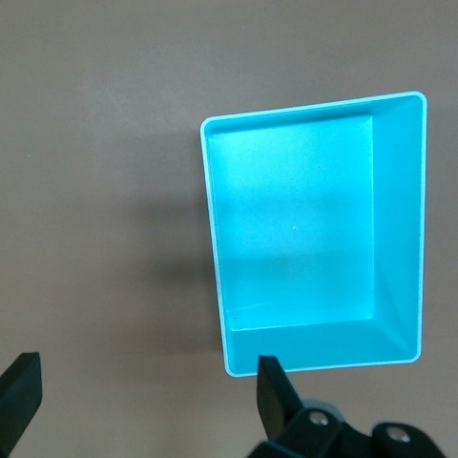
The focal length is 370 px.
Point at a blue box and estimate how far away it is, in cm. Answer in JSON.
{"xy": [315, 186], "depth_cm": 50.6}
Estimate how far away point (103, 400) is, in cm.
59.5
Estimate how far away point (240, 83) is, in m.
0.484
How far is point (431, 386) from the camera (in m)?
0.562
